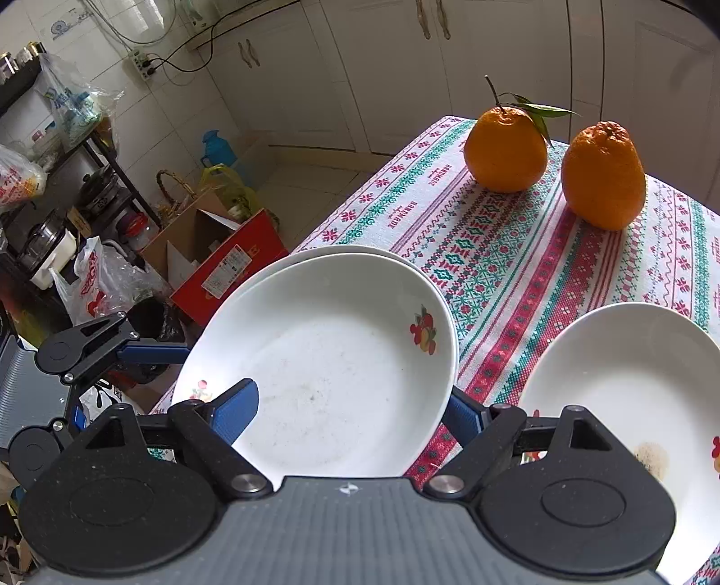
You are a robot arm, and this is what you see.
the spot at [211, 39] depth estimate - 1107 mm
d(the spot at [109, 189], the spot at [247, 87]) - 789 mm
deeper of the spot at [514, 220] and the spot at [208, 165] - the spot at [208, 165]
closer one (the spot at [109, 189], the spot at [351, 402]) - the spot at [351, 402]
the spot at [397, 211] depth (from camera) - 311 mm
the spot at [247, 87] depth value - 1323 mm
